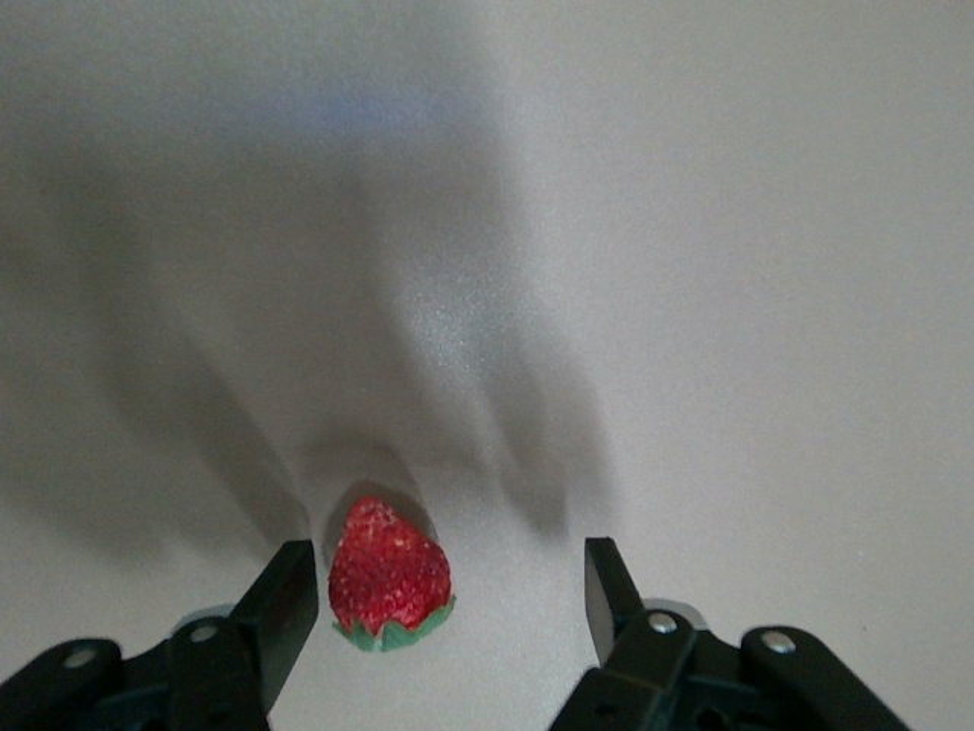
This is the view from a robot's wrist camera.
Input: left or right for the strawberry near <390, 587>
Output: Left.
